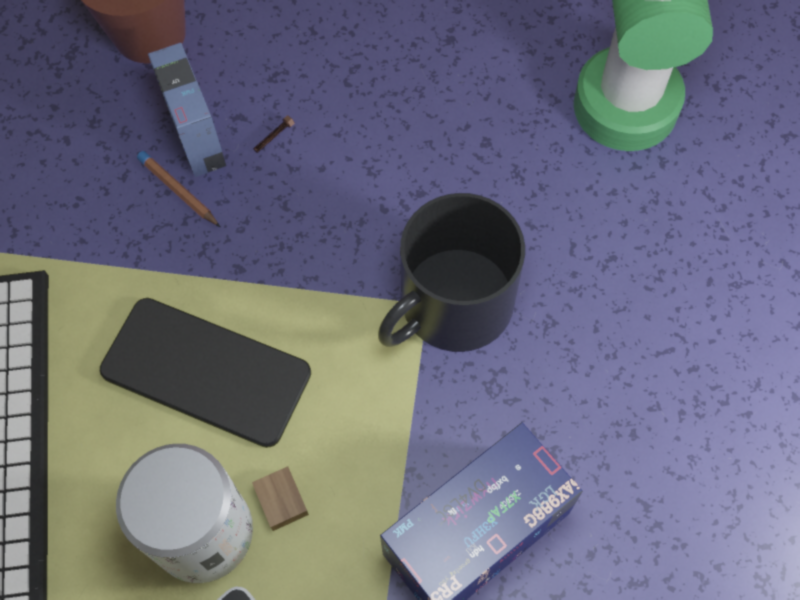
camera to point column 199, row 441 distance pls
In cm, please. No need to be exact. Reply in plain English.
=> Around 81 centimetres.
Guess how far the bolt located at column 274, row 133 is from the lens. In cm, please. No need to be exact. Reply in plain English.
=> The bolt located at column 274, row 133 sits about 91 centimetres away.
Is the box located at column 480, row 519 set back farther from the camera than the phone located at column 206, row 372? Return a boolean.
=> false
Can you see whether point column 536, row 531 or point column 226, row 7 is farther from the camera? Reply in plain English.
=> Point column 226, row 7, it's more distant.
